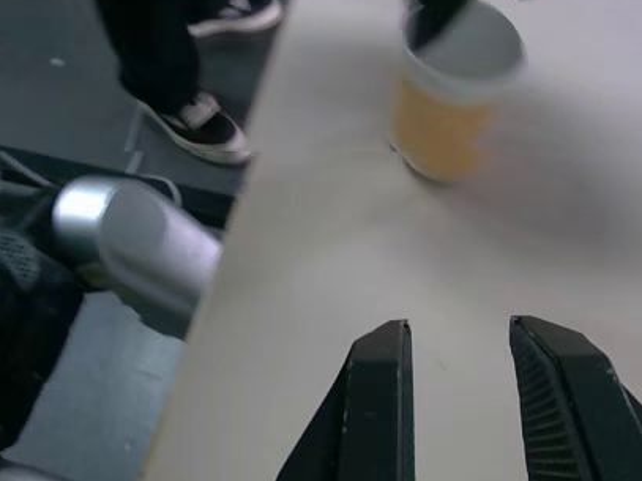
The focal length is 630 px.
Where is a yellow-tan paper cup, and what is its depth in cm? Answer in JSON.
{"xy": [453, 82], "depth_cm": 30.1}
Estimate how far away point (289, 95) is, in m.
0.406
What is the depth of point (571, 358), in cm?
7.8
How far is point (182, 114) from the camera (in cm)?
128.4
